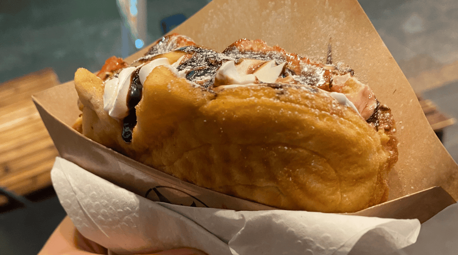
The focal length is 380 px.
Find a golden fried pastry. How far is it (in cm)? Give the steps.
Location: (246, 123)
Endpoints: (76, 87), (395, 156)
Size in the image = √((395 − 76)² + (156 − 87)²) = 326 px
Physical size ≈ 15.0 cm
Depth = focal length × physical size ÷ size in the image = 380 × 15.0 ÷ 326 = 17.5 cm
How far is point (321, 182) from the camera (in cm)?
17.1
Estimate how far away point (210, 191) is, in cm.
18.6
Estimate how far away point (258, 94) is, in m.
0.162
